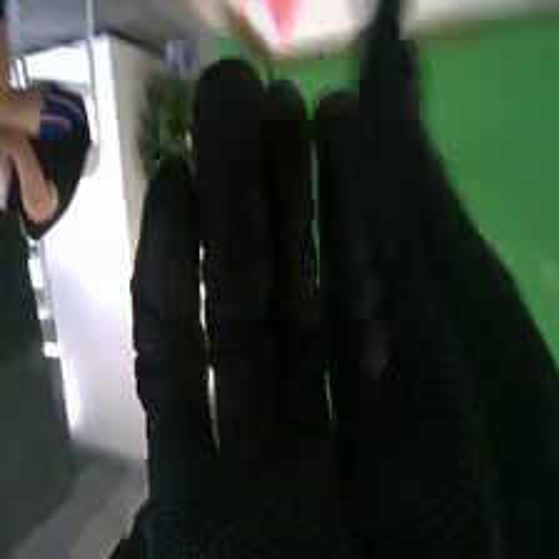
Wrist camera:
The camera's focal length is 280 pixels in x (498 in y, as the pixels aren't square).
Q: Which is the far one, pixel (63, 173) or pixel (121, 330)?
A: pixel (121, 330)
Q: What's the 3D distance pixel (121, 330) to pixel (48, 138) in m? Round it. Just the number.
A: 1.1
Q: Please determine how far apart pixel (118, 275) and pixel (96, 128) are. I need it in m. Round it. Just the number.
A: 0.8
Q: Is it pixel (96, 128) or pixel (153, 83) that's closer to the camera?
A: pixel (96, 128)
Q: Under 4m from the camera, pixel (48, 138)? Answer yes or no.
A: yes
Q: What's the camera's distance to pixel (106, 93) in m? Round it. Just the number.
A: 2.5
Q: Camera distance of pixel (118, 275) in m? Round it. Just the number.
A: 2.6
